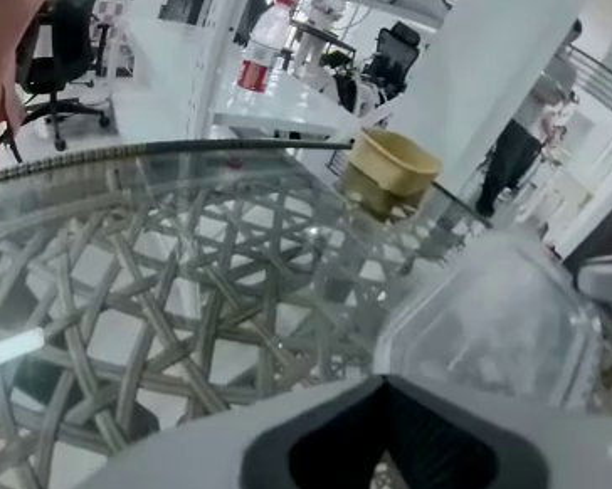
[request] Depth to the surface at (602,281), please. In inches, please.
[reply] About 3.8 inches
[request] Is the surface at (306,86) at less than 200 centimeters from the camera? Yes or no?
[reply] Yes
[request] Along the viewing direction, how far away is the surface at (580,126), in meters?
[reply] About 2.152 meters
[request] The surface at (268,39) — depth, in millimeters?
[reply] About 403 millimeters
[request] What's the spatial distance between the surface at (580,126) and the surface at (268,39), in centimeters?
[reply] About 455.9 centimeters
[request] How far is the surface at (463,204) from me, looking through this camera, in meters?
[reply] About 0.398 meters
